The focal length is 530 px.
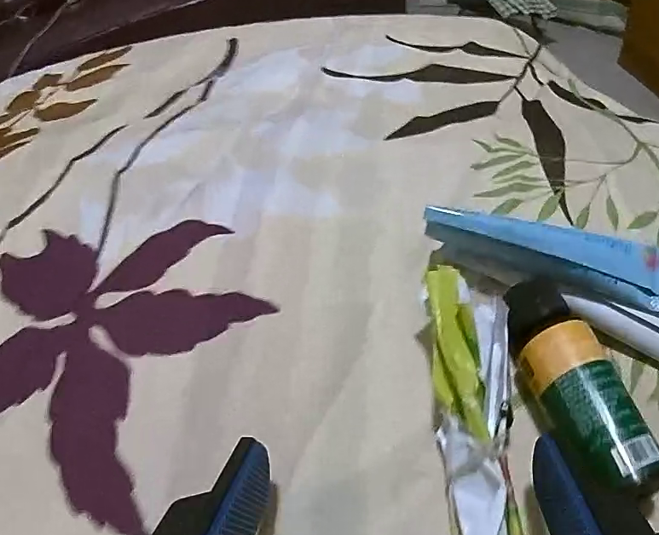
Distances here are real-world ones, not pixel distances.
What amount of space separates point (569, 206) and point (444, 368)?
0.331 feet

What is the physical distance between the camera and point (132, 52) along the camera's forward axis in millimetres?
407

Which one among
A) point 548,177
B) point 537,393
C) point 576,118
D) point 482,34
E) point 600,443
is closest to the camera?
point 600,443

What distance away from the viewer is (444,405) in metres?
0.13

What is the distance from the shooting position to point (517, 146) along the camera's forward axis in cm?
22.1

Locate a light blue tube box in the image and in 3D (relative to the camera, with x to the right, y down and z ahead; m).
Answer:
[553, 254], at (0.067, -0.005, 0.147)

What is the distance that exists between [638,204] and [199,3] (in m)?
1.52

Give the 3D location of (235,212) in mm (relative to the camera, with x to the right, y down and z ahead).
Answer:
(-37, -22, 202)

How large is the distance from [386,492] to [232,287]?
0.09 meters

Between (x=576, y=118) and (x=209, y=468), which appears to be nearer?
(x=209, y=468)

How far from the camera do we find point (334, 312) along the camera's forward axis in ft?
0.54

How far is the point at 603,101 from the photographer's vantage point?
0.29 metres

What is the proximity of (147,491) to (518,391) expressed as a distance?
0.11 meters

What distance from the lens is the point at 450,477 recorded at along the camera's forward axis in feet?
0.39

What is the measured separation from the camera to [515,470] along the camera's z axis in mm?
122

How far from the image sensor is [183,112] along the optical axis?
0.29m

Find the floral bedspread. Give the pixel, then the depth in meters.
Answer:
[135,220], 0.207 meters

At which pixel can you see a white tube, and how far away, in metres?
[644, 330], 0.138 metres

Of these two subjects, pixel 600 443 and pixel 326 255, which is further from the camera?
pixel 326 255

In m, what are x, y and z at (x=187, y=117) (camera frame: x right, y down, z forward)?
(-0.080, -0.084, 0.278)
